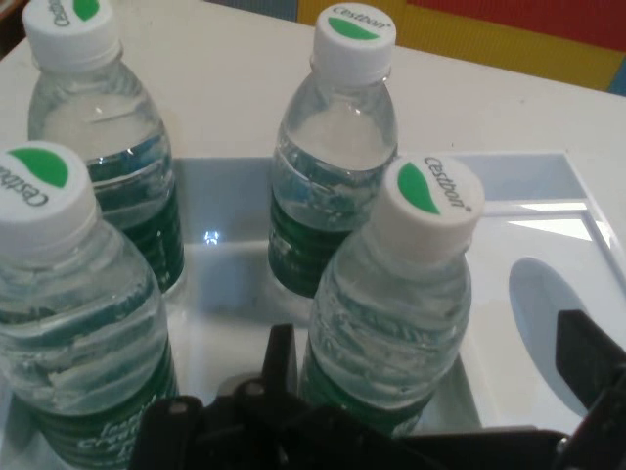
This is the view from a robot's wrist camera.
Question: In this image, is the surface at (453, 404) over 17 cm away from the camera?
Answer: yep

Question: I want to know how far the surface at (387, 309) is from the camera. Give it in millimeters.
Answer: 202

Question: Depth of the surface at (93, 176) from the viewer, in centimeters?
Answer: 24.5

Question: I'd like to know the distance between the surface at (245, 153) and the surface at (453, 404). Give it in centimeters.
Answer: 25.6

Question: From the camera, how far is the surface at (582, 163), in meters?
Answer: 0.493

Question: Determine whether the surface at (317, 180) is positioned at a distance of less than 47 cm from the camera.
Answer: yep

